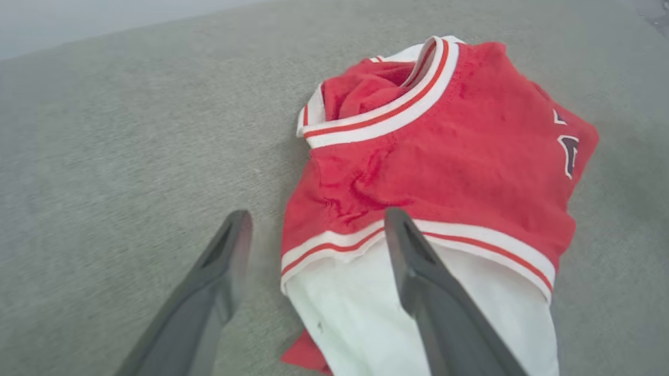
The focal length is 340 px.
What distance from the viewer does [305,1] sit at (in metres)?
0.33

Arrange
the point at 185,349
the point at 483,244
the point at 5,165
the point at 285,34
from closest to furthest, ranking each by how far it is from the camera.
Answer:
the point at 185,349 → the point at 483,244 → the point at 5,165 → the point at 285,34

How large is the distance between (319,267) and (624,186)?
0.29m

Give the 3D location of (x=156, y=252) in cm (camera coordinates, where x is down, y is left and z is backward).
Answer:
(3.8, 10.5, -19.7)

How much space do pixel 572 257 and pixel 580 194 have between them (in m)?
0.06

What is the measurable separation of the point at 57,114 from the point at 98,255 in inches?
4.65

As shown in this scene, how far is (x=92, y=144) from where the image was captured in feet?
0.72

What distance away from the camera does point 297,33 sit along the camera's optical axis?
30.3 centimetres

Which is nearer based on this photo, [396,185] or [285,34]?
[396,185]

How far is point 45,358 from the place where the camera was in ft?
0.55

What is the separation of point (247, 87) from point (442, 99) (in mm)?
152

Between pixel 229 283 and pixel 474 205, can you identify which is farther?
pixel 474 205

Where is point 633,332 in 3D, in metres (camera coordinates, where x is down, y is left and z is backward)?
(0.102, -0.211, -0.240)

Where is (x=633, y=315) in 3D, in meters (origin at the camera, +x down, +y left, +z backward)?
(0.092, -0.216, -0.245)

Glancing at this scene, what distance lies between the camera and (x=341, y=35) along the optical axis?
31.0cm

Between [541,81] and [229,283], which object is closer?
[229,283]

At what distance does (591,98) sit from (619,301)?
0.20 metres

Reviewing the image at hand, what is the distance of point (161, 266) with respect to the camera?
19.5cm

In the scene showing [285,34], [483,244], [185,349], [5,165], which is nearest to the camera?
[185,349]

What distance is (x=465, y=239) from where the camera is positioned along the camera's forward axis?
15.7cm

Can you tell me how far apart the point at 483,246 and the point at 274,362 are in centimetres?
12.5

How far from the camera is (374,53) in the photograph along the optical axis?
0.30 meters

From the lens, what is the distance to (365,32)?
12.45 inches
